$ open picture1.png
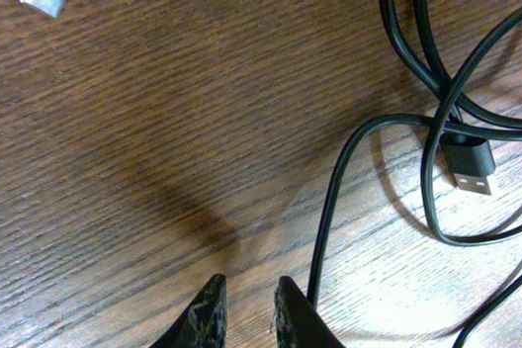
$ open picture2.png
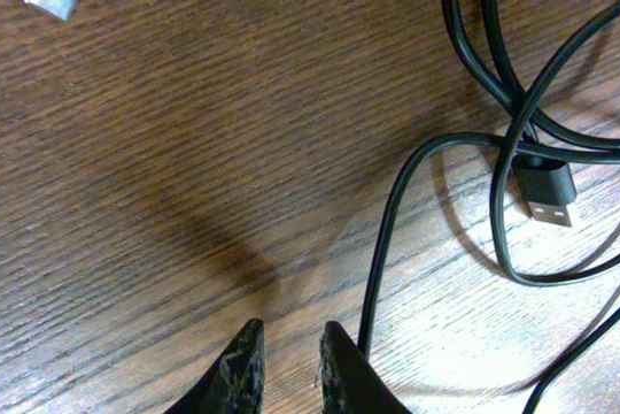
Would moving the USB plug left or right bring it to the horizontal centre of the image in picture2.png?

Left

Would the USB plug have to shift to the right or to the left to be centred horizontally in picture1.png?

Left

